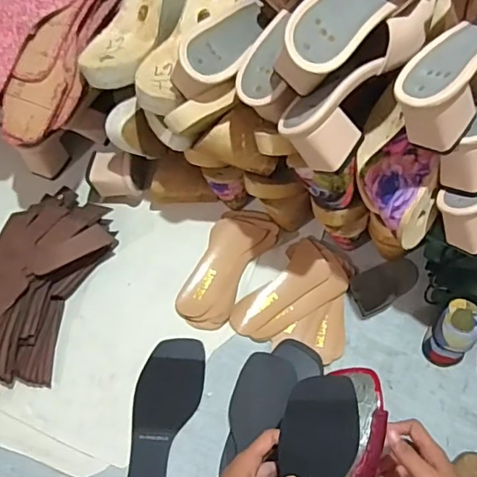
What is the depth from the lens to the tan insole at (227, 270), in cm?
70.9
